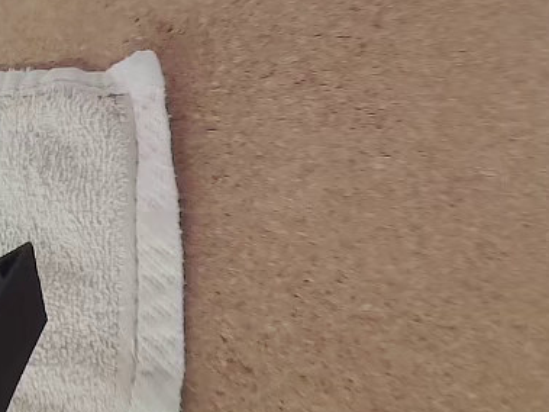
The towel at (39, 198) sits 23 cm from the camera.
The camera sees pixel (100, 57) at a depth of 24 cm.
Looking through the camera, pixel (177, 325) is about 22 cm away.
From the look of it, pixel (61, 144) is 23 cm from the camera.
The camera depth at pixel (144, 96) is 23 cm.
The picture puts pixel (312, 195) at a depth of 22 cm.
Pixel (118, 52) has a depth from the camera of 24 cm.
Pixel (336, 192) sits 22 cm from the camera.
